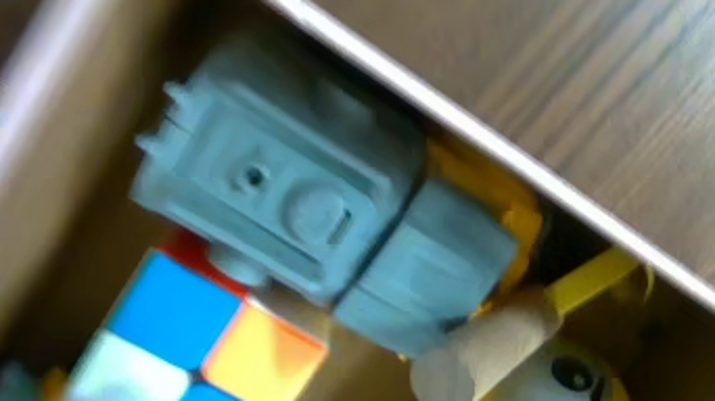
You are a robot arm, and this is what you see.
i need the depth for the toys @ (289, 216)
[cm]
Approximately 14.5 centimeters.
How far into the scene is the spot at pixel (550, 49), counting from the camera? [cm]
Approximately 20.7 centimeters.
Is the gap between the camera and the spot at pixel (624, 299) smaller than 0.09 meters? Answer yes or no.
No.
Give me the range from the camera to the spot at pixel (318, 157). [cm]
Approximately 14.2 centimeters.
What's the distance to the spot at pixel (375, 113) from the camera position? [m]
Approximately 0.149 meters.
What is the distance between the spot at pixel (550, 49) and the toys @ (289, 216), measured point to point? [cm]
Approximately 10.8 centimeters.
